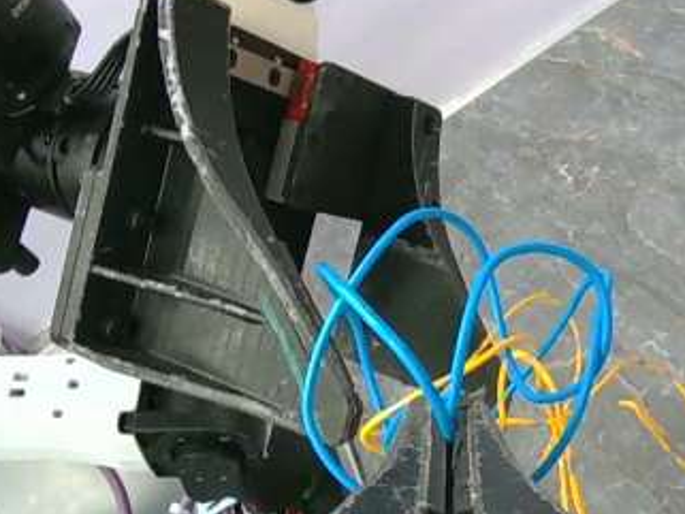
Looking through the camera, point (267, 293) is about 0.213 m away.
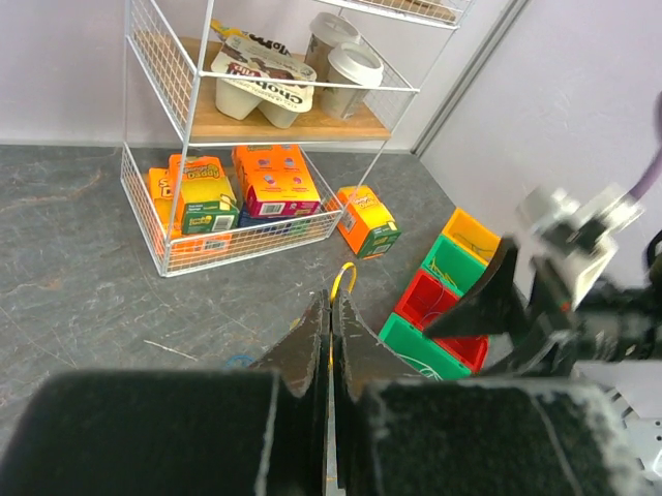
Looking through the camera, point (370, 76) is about 0.486 m away.
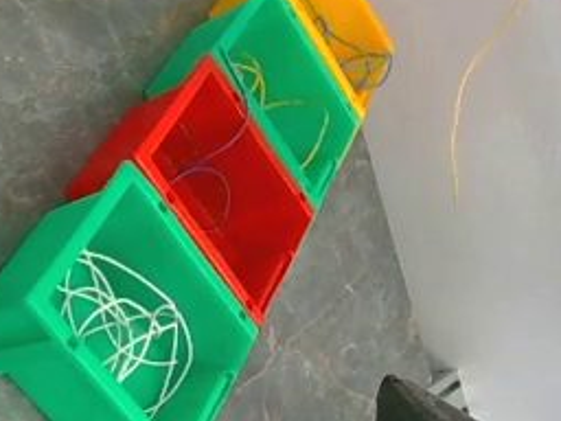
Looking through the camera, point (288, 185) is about 0.614 m away.
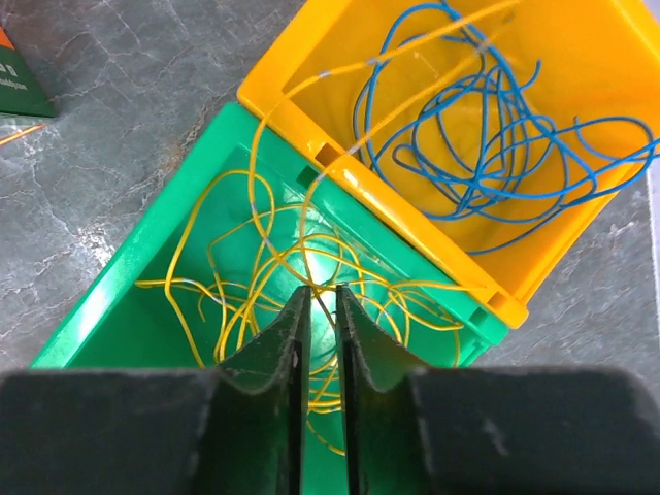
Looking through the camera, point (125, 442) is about 0.031 m away.
